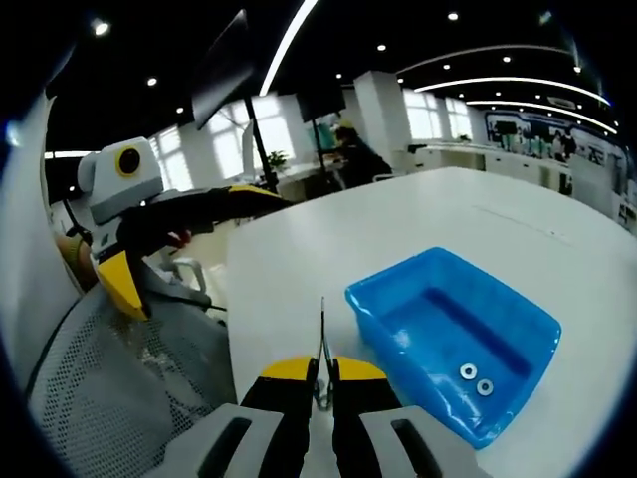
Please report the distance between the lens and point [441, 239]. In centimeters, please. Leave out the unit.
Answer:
31.9
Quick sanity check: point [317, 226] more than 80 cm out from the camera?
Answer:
no
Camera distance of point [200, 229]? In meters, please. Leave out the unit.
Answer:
0.175
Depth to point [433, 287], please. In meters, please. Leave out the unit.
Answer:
0.214
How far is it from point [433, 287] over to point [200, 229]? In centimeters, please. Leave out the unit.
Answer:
25.3
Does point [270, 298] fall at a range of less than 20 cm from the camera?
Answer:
no
